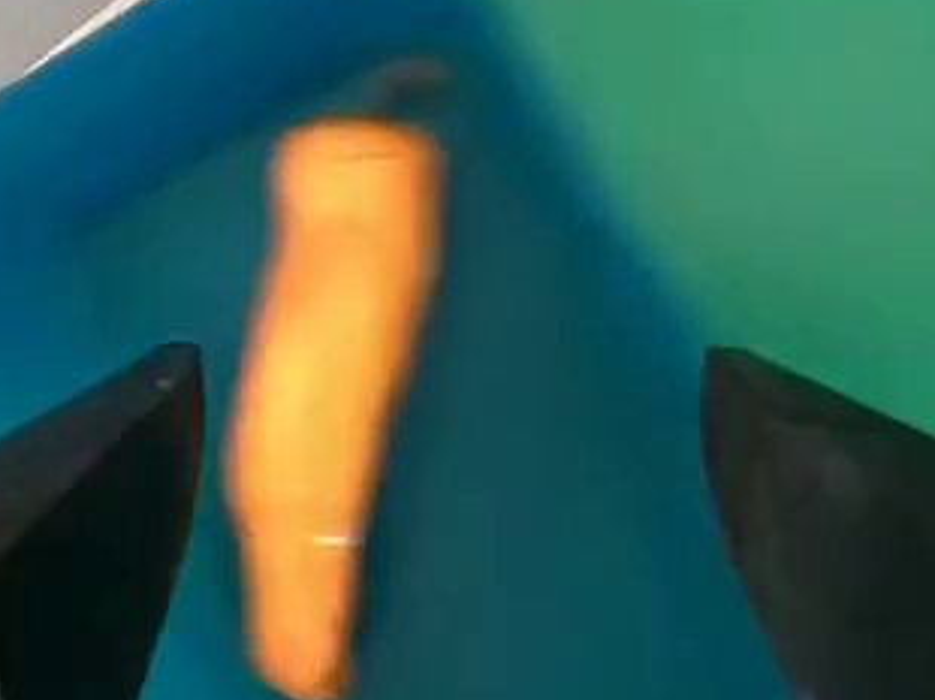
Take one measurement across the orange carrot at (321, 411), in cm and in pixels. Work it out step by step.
True span ≈ 13.1 cm
Endpoints: (273, 687), (374, 119)
Span in the image = √((374 − 273)² + (687 − 119)²) = 577 px
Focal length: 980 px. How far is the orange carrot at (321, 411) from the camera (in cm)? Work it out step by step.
Depth = focal length × true span ÷ span in the image = 980 × 13.1 ÷ 577 = 22.2 cm
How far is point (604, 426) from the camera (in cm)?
22.5
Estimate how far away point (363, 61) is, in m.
0.235
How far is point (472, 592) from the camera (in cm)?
22.6
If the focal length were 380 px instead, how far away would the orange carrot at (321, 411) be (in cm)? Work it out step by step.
Depth = focal length × true span ÷ span in the image = 380 × 13.1 ÷ 577 = 8.6 cm
